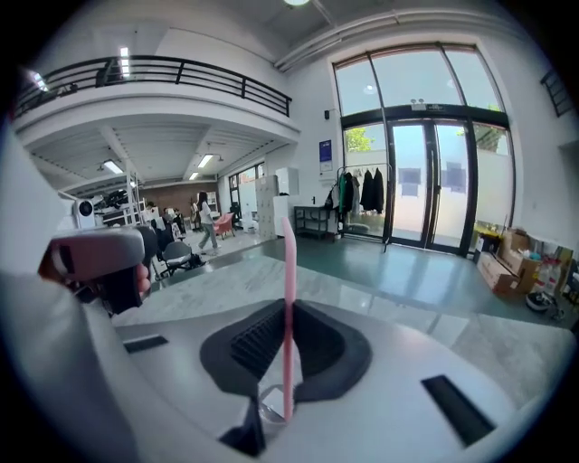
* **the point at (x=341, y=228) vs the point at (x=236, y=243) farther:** point at (x=236, y=243)
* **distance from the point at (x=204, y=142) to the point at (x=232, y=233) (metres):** 3.04
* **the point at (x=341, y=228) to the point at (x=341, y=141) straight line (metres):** 1.87
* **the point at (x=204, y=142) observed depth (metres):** 2.47
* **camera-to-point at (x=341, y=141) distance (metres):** 2.45
